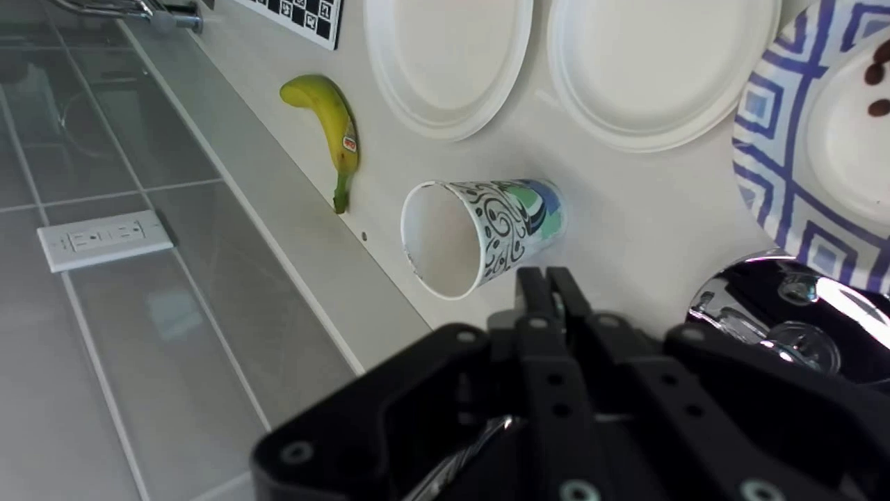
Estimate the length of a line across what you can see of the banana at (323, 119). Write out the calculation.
True size ≈ 14.1 cm
Endpoints: (302, 75), (352, 179)
Size in pixels = sqrt((352 - 302)^2 + (179 - 75)^2) = 115 px
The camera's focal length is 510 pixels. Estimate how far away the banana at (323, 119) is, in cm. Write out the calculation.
Distance from the camera = focal length * true size / size in pixels = 510 * 14.1 / 115 = 62.5 cm
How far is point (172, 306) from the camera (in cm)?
52.8
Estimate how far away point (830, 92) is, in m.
0.267
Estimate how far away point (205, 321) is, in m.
0.526
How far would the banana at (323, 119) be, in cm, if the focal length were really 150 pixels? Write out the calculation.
Distance from the camera = focal length * true size / size in pixels = 150 * 14.1 / 115 = 18.4 cm
